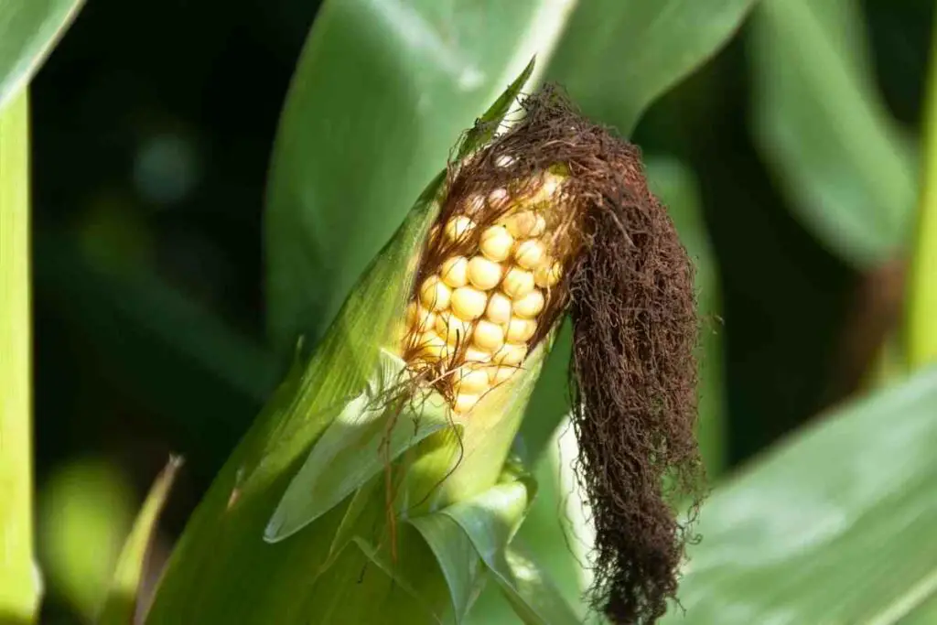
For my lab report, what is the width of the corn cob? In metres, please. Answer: 0.037 m or so.
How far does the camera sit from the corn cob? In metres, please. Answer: 0.410 m or so.
